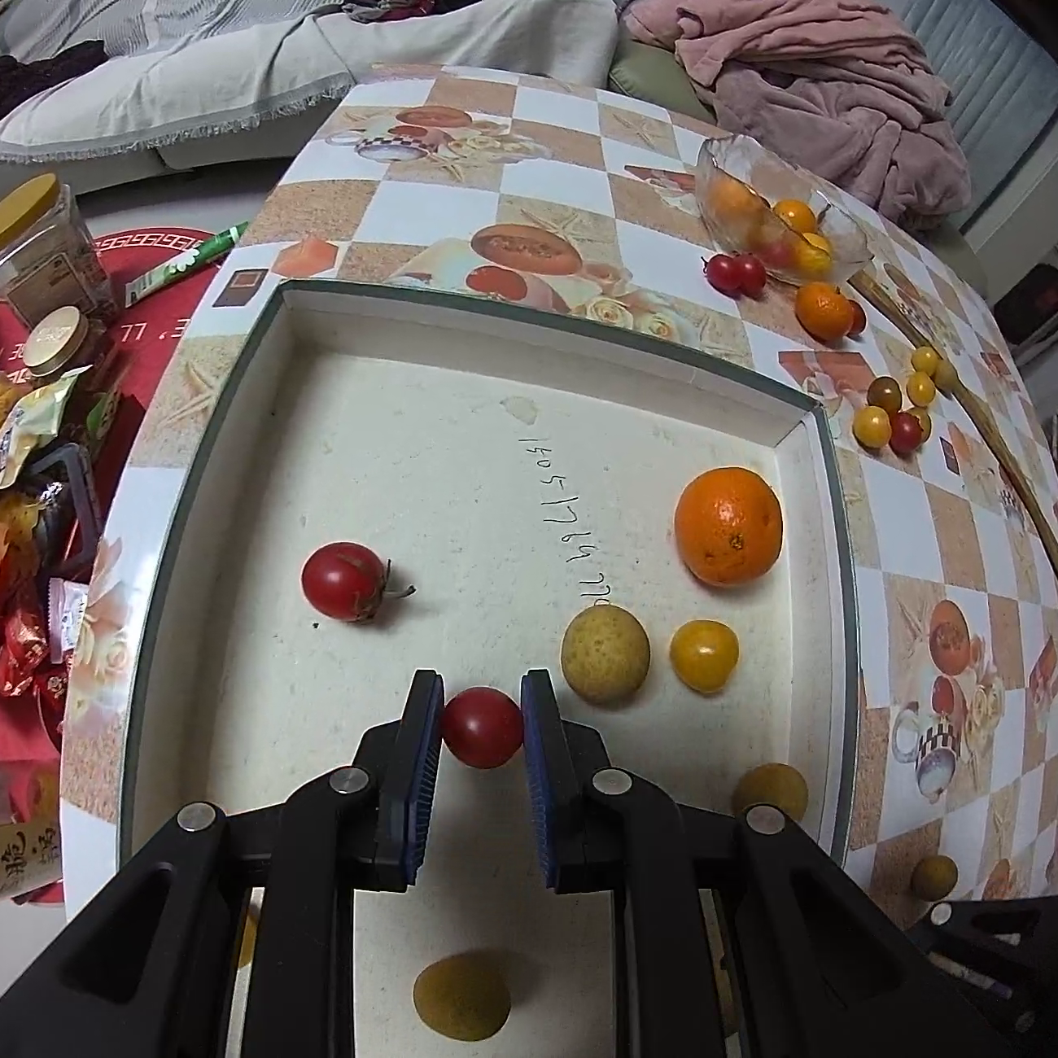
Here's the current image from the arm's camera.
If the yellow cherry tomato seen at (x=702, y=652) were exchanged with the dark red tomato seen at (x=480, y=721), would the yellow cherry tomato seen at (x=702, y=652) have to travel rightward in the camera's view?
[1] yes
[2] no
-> 2
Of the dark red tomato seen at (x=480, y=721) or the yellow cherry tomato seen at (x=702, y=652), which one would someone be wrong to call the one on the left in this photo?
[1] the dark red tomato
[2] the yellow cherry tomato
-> 2
